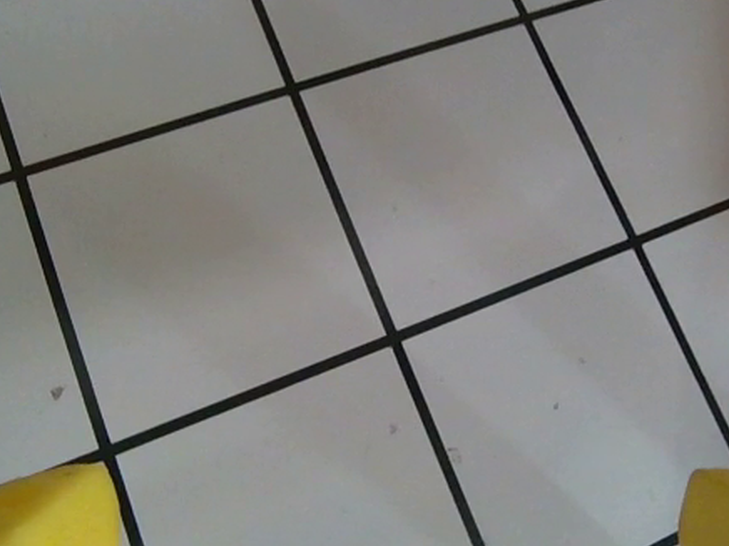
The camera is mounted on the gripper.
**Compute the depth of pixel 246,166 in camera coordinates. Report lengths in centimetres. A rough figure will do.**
24 centimetres.

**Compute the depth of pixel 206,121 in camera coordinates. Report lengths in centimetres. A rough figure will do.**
24 centimetres.

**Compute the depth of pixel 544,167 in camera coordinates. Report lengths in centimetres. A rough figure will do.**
25 centimetres.

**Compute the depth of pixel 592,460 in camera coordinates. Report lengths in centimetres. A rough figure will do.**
23 centimetres.

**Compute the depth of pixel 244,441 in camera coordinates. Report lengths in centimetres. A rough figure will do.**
22 centimetres.

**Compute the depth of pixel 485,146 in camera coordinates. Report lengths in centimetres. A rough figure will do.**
25 centimetres.

